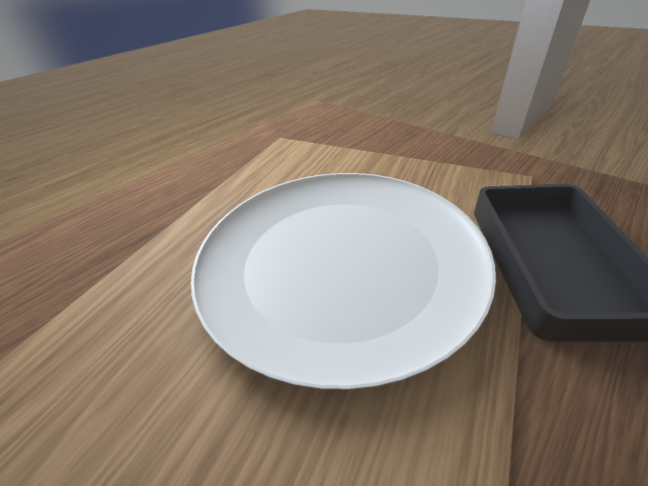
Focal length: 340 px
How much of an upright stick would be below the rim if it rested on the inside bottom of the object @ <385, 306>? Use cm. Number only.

1.4

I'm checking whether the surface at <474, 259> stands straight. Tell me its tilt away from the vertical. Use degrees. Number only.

68

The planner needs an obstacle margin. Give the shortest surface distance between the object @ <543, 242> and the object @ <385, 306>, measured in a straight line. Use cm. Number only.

1.0

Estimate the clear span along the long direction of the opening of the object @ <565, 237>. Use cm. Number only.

13.2

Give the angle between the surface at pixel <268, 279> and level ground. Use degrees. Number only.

0

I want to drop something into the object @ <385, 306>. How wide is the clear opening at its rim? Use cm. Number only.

21.9

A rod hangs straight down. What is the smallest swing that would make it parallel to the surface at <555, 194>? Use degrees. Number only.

0

